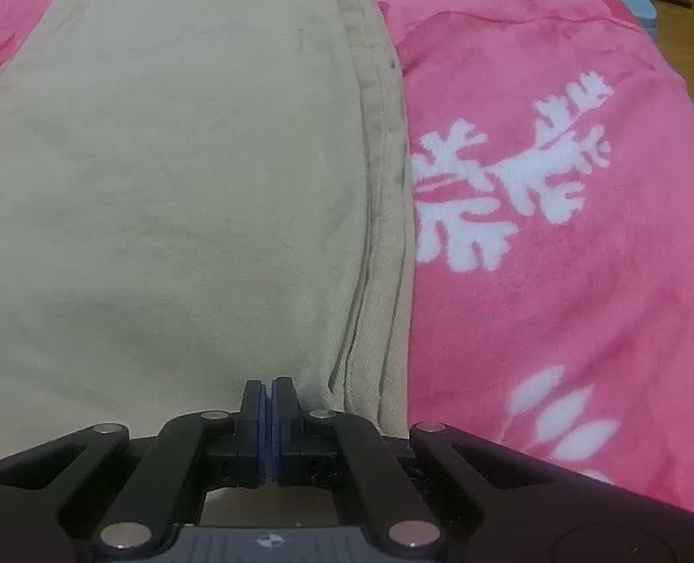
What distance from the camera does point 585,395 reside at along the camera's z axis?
0.496ft

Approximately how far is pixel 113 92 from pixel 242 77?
0.214 ft

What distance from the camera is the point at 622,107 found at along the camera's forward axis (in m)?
0.213

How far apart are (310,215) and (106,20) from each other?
191mm

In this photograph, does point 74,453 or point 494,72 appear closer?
point 74,453

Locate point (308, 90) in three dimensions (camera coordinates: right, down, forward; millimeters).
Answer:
(-15, -83, 202)

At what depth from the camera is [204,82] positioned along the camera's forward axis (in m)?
0.207

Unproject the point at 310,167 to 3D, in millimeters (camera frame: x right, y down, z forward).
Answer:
(-13, -44, 186)

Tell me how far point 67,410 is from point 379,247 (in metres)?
0.123

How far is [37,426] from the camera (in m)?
0.145

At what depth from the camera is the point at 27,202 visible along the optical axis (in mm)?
181

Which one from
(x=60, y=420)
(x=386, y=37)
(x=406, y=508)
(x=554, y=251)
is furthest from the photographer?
(x=386, y=37)

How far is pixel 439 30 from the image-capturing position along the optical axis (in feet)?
0.786

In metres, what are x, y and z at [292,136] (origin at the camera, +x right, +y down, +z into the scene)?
(-0.021, -0.059, 0.192)

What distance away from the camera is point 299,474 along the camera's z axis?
0.094 metres

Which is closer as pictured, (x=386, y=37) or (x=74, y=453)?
(x=74, y=453)

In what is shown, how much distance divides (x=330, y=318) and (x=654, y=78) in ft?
0.787

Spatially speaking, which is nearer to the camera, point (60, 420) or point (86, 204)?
point (60, 420)

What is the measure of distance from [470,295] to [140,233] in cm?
12.3

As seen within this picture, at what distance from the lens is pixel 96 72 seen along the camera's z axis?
215 millimetres

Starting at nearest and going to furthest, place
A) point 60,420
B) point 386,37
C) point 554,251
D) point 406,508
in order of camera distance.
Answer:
point 406,508
point 60,420
point 554,251
point 386,37

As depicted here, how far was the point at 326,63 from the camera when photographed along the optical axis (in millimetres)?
207

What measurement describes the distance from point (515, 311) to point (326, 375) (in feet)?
0.238
